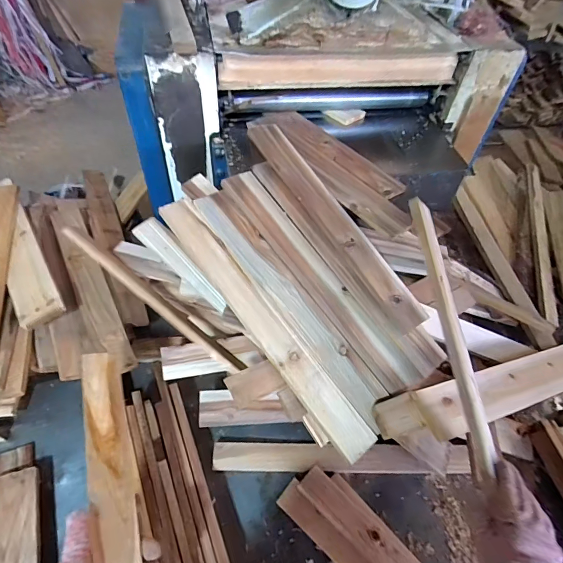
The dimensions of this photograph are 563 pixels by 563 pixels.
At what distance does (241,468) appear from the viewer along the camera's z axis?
0.67m

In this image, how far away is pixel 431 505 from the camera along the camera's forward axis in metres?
0.65

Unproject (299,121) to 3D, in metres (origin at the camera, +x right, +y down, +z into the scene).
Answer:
(0.044, -0.383, 0.901)

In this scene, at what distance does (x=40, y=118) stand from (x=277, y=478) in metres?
2.56

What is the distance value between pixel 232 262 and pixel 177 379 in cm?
23.9

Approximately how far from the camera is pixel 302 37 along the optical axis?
0.75 m

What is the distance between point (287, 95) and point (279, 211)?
11.88 inches

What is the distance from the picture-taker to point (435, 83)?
0.85 m

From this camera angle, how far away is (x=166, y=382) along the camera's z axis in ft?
2.26

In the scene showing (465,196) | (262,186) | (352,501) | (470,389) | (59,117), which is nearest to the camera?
(470,389)

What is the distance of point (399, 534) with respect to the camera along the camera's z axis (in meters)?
0.62

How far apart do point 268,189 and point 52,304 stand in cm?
45.3

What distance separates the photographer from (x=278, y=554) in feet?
1.96

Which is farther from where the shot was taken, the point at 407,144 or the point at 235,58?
the point at 407,144

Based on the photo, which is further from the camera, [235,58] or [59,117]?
[59,117]

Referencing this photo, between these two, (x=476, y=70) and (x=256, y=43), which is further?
(x=476, y=70)

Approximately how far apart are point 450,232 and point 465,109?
1.035ft

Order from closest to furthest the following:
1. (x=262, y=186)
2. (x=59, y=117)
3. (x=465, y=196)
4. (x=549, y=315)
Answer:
(x=262, y=186) → (x=549, y=315) → (x=465, y=196) → (x=59, y=117)

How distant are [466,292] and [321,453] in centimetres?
45.3

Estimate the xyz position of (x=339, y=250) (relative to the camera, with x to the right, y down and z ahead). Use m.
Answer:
(0.107, -0.056, 0.689)

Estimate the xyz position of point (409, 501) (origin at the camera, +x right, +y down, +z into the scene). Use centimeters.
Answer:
(22.2, 38.2, 65.3)

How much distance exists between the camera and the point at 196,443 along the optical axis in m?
0.67

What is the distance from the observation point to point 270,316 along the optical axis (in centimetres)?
61.6
